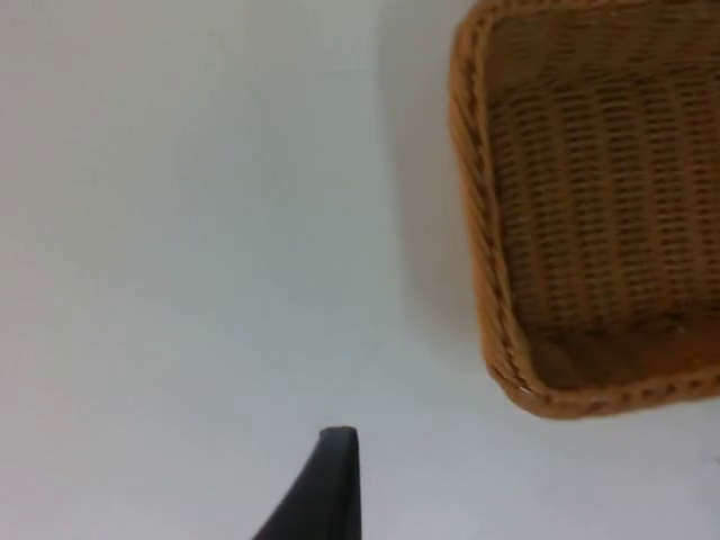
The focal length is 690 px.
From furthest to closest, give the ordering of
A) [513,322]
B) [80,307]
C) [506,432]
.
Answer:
[506,432] > [80,307] > [513,322]

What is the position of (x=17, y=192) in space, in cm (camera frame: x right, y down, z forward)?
(-17.2, -4.4, 34.5)

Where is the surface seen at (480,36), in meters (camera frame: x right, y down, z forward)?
(0.053, -0.112, 0.316)

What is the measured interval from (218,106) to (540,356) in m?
0.210

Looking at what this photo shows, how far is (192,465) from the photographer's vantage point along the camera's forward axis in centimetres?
35.1

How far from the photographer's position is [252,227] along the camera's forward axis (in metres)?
0.362

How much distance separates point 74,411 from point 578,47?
0.319 m

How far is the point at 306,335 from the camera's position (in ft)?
1.194

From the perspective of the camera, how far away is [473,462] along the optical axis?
0.375 metres

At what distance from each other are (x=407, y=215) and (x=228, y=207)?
96mm

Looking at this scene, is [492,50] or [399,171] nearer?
[492,50]

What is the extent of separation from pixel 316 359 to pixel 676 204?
0.220 meters

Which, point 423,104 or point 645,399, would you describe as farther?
point 423,104

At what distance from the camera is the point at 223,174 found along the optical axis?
1.186ft

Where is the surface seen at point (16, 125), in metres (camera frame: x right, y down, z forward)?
(-0.173, -0.078, 0.346)

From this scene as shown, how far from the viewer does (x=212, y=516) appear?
1.150 feet

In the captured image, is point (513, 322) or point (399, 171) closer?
point (513, 322)

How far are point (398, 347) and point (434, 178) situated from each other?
0.095 meters

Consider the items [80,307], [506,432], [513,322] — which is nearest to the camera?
[513,322]

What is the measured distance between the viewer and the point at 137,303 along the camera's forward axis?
35.1 centimetres

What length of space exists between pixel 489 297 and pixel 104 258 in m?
0.192

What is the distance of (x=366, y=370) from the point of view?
0.368 m

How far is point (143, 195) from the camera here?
0.354 metres
